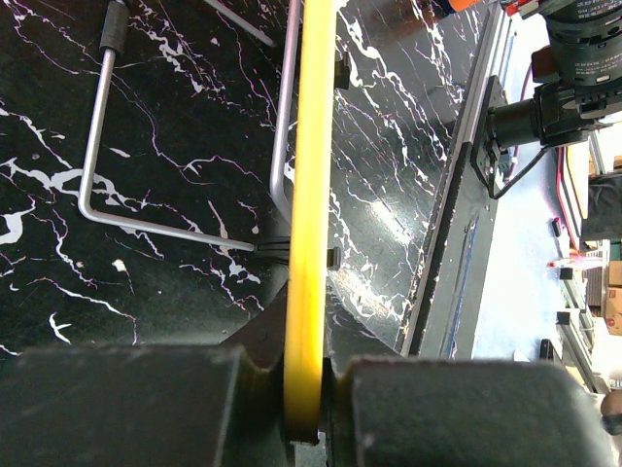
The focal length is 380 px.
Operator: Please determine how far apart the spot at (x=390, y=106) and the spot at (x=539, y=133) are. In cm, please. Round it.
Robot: 27
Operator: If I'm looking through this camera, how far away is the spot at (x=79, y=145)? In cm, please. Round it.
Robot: 19
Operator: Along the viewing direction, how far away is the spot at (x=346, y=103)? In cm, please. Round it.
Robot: 34
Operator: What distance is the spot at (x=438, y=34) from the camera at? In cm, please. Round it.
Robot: 49
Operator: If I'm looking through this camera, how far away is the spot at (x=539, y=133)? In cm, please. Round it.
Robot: 53
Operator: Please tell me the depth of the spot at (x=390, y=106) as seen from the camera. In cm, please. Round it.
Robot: 40
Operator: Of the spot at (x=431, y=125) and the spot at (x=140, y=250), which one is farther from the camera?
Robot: spot at (x=431, y=125)
